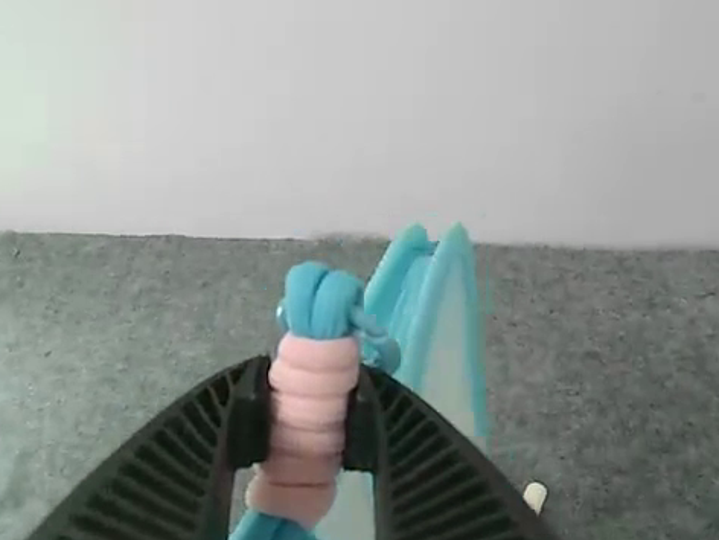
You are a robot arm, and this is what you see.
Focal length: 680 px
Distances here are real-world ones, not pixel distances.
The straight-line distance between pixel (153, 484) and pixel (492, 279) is 45.2 cm.
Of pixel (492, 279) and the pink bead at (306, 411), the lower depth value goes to the pink bead at (306, 411).
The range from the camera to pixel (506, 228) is 54.7 cm.
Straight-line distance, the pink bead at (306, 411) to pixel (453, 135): 40.7 cm.
